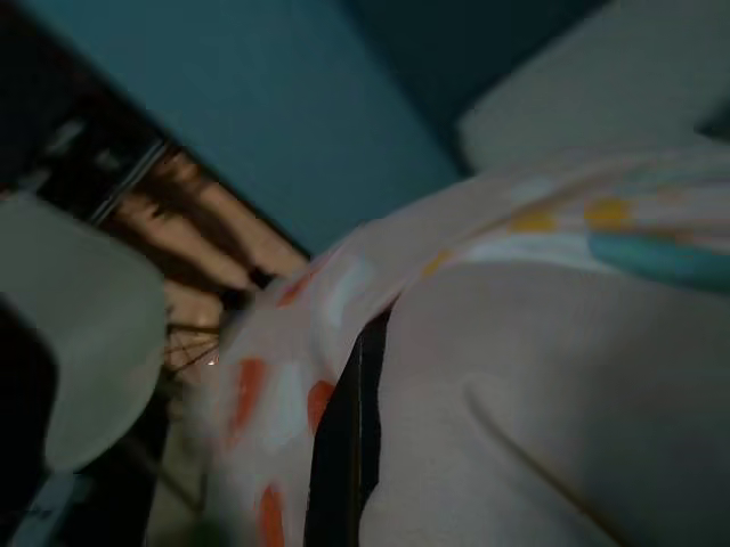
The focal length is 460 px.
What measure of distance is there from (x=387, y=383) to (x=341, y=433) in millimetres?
10

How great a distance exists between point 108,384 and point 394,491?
106.1 cm

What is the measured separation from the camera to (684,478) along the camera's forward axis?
6.0 cm

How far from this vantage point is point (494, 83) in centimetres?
84.9

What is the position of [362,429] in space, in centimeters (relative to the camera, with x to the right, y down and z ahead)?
(-0.1, 2.4, 6.9)

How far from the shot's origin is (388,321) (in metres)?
0.081

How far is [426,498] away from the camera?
60mm

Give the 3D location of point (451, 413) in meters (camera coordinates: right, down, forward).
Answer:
(0.012, 0.021, 0.066)

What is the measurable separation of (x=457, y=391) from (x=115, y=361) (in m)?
1.086

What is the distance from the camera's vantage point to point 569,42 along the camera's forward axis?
2.724ft

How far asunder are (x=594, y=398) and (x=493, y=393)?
0.055ft

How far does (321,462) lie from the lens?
0.071 metres

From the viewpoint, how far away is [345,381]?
0.077 meters

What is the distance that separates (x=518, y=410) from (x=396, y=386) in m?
0.018

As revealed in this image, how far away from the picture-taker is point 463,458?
62 mm

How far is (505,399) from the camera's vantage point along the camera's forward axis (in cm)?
6.8

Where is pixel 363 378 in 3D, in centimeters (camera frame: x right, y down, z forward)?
(0.0, 1.8, 7.4)

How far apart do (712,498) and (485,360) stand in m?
0.032
